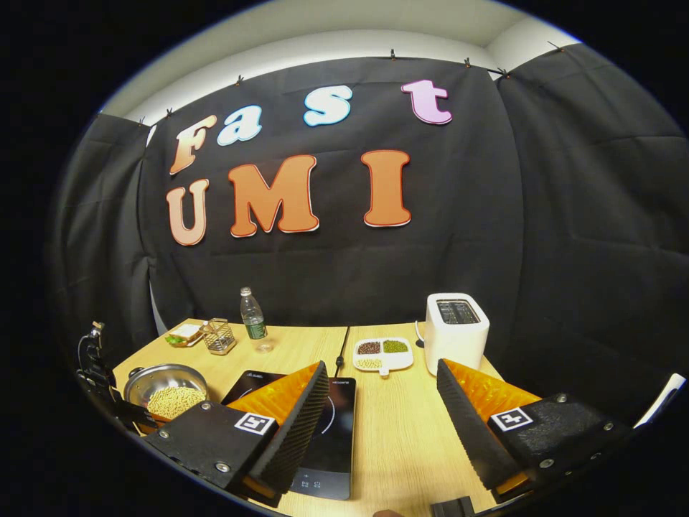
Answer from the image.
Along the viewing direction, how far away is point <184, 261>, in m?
0.857 m.
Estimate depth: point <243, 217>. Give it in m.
0.791 m.
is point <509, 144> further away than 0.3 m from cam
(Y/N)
Y.
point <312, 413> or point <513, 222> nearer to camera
Point <312, 413>.
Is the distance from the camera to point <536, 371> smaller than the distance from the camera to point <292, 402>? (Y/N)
N.
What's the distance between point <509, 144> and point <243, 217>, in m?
1.097 m.
